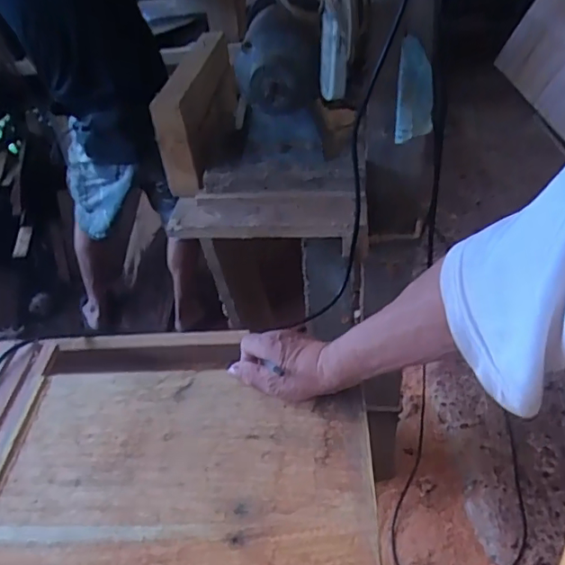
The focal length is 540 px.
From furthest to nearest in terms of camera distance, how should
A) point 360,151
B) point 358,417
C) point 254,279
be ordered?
1. point 254,279
2. point 360,151
3. point 358,417

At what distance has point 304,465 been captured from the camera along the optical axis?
0.547m

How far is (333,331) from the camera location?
44.02 inches

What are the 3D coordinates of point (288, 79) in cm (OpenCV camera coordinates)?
(0.8, -28.7, 75.8)

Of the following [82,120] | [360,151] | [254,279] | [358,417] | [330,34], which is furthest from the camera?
[254,279]

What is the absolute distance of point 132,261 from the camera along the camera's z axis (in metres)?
1.970

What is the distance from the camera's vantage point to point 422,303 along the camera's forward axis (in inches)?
19.12

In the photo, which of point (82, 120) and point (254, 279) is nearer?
point (82, 120)

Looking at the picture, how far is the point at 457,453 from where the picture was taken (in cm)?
141.1

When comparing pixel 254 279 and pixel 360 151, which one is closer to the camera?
pixel 360 151

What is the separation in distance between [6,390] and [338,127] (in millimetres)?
651

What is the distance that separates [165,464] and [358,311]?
0.597 metres

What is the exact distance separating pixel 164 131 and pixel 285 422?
49.4 cm

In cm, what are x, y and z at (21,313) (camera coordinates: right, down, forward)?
(-96.2, 11.4, 197.0)

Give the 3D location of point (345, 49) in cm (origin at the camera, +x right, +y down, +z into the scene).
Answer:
(7.9, -29.5, 67.9)

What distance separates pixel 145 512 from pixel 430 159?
2.116 feet

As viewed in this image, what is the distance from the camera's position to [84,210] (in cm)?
178.5

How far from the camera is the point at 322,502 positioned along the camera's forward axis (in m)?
0.515

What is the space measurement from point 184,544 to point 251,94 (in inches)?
23.32

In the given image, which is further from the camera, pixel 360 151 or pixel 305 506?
pixel 360 151

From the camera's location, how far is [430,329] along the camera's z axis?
1.553 ft

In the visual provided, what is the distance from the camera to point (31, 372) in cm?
67.1

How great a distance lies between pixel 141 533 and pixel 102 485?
7.2cm
